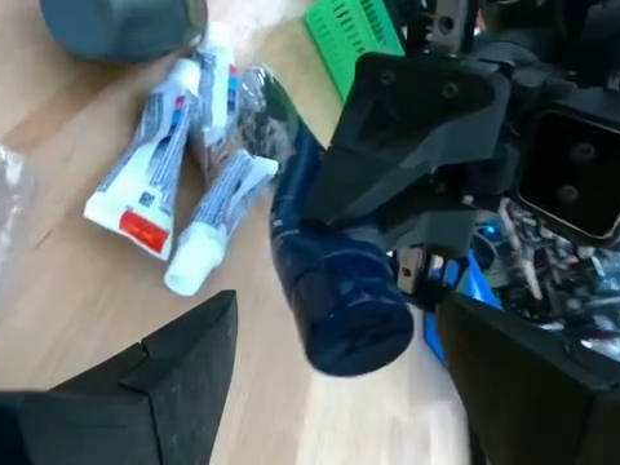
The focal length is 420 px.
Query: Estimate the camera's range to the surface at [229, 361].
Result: 10 cm
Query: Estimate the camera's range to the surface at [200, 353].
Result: 8 cm
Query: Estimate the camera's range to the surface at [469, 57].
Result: 15 cm
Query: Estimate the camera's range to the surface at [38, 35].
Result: 16 cm
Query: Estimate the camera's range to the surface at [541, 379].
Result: 7 cm
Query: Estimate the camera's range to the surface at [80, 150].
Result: 16 cm
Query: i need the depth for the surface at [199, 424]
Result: 8 cm
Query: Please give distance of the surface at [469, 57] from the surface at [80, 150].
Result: 15 cm
